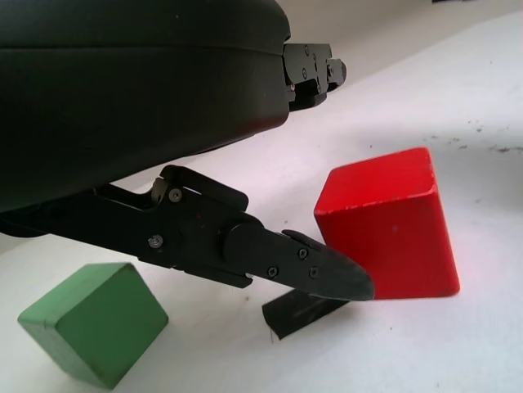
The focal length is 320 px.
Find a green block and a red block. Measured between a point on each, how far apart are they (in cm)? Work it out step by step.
Green block: pixel (94, 323), depth ≈ 14.4 cm
Red block: pixel (388, 222), depth ≈ 11.6 cm
Difference in the image plane ≈ 13.1 cm
Depth difference = 14.4 - 11.6 = 2.8 cm
Distance = √(difference in the image plane² + depth difference²) = √(13.1² + 2.8²) = 13.4 cm
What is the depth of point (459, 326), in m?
0.111
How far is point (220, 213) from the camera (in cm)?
8.9
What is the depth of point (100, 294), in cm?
14.7
